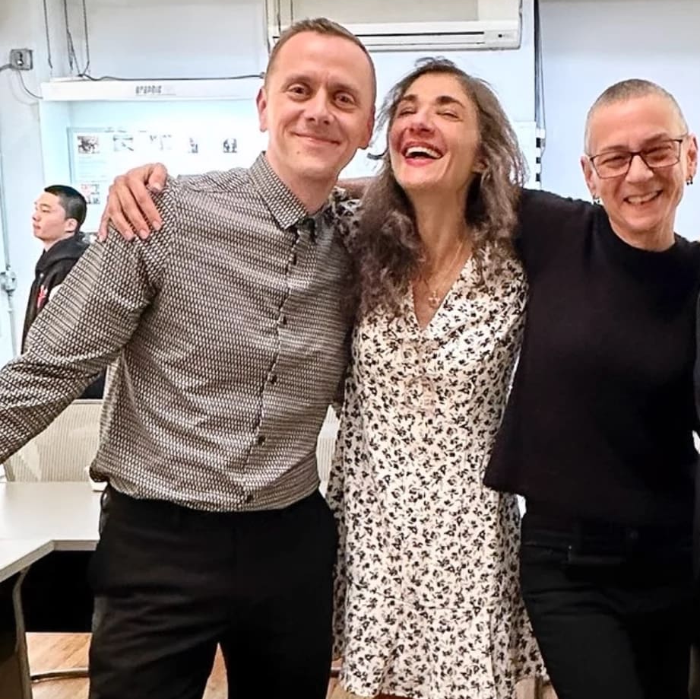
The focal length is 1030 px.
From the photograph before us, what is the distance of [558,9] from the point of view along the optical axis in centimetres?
634

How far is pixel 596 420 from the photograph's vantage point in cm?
158

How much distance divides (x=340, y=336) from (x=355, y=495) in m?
0.27

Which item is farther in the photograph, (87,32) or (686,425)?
(87,32)

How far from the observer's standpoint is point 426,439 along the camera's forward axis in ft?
5.55

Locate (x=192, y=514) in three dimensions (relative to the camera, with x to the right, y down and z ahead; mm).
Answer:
(-244, 264, 1673)

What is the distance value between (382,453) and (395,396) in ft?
0.33

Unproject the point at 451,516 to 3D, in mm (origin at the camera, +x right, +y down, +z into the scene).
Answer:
(169, 276, 1687)

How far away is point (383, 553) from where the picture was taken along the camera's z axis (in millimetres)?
1733

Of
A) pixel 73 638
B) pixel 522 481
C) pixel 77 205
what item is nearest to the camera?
pixel 522 481

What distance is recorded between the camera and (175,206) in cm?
174

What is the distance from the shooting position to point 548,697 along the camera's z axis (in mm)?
3295

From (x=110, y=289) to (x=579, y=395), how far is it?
750 millimetres

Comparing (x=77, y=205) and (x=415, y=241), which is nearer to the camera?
(x=415, y=241)

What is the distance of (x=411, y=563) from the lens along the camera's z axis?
172cm

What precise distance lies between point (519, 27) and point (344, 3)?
106cm

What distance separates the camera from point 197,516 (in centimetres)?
167

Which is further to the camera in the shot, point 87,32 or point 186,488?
point 87,32

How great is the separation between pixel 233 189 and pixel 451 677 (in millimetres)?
887

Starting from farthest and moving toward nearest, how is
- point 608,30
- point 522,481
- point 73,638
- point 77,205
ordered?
point 608,30
point 77,205
point 73,638
point 522,481

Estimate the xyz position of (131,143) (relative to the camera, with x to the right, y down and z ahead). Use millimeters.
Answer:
(-1298, -1241, 6713)

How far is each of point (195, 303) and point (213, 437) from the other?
0.22 meters

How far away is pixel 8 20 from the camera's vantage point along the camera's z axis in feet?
22.5
